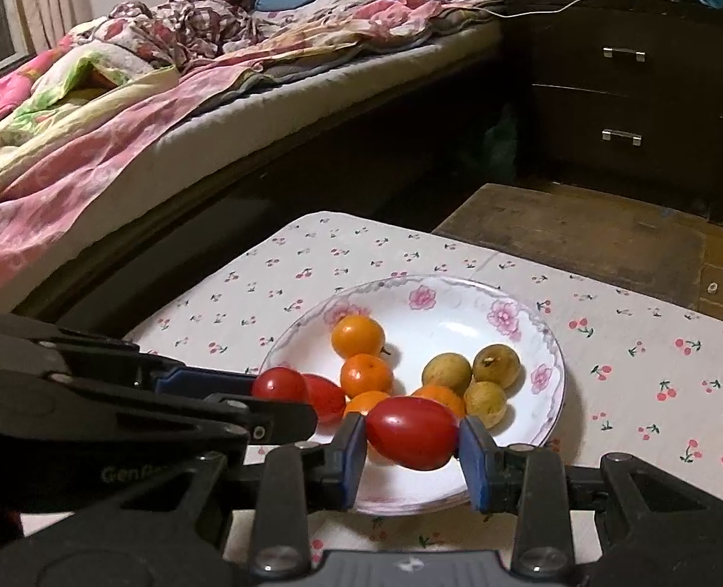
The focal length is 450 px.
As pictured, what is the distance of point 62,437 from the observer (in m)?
0.08

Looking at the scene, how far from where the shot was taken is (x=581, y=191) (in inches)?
38.51

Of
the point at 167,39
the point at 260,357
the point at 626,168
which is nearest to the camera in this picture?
the point at 260,357

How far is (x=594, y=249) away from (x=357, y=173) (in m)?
0.37

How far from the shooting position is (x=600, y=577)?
0.146 feet

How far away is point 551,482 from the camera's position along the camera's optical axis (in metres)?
0.07

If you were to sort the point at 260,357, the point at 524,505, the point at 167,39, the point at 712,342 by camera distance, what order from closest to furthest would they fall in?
the point at 524,505, the point at 712,342, the point at 260,357, the point at 167,39

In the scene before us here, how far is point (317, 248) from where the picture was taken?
0.46 m

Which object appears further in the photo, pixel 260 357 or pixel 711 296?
pixel 711 296

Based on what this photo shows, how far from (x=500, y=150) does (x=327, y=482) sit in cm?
103.4

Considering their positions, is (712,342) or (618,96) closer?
(712,342)

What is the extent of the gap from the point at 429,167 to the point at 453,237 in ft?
1.29

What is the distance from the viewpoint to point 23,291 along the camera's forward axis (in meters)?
0.33

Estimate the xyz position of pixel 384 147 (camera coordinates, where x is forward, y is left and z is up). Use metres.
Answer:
(0.690, -0.033, 0.232)

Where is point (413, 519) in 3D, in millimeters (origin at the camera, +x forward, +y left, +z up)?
(216, -26, -119)

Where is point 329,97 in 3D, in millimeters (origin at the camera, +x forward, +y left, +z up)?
(568, 47, 262)

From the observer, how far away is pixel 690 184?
31.54 inches

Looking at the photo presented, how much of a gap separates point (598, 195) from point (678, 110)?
295mm

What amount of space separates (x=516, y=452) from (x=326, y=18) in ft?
3.40

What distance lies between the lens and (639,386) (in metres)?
0.24

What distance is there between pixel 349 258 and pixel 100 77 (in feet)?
1.50

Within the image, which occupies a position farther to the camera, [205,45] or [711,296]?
[205,45]

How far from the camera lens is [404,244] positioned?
0.43m
